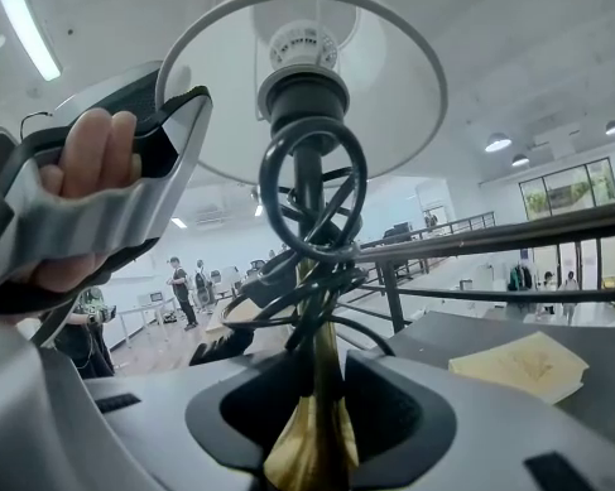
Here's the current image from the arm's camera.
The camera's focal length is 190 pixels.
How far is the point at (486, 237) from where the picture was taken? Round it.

about 44 cm

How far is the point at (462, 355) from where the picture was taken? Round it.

about 32 cm

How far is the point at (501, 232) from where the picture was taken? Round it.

about 39 cm

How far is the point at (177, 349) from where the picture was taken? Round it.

about 275 cm

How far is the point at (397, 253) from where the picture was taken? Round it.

about 81 cm

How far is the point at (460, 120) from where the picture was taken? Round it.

about 283 cm

